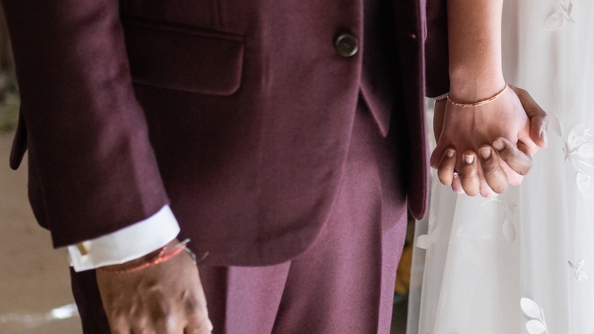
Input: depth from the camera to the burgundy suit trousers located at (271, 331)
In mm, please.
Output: About 1277 mm.
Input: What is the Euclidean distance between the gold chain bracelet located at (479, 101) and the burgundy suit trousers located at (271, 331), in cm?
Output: The distance is about 28.8 cm.
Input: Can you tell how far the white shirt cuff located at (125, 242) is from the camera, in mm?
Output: 1120 mm, roughly.
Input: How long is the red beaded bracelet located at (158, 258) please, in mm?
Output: Maybe 67 mm.
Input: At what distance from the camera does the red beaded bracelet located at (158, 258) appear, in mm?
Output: Estimated at 1128 mm.
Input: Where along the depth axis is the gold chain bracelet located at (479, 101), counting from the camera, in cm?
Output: 133.2 cm, roughly.
